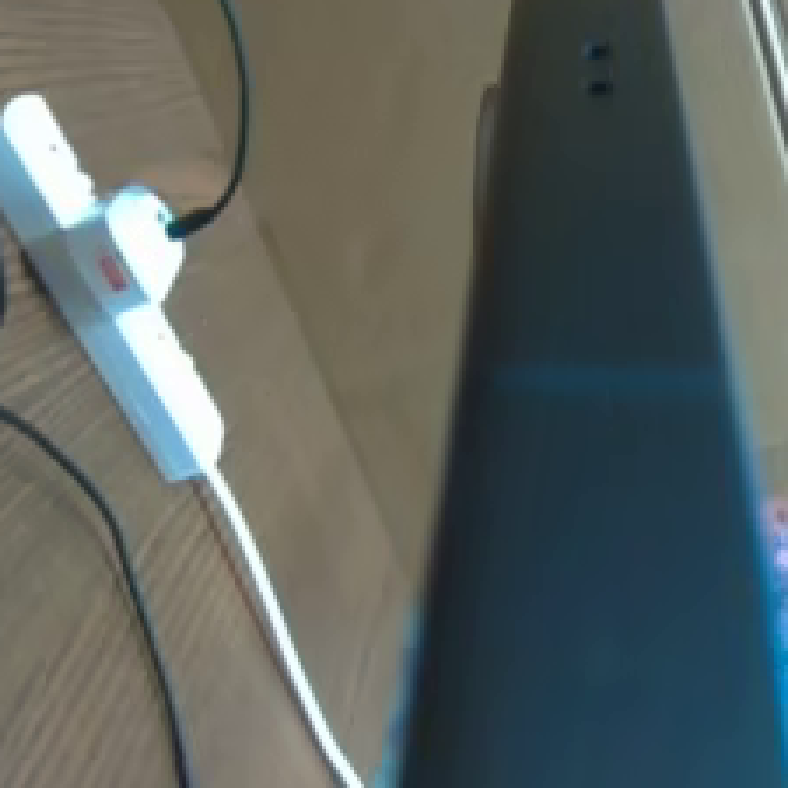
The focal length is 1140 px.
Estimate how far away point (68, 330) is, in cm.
56.2
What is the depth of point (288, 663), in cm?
69.4
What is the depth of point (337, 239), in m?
0.950
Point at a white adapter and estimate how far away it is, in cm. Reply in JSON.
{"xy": [99, 246], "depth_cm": 53.2}
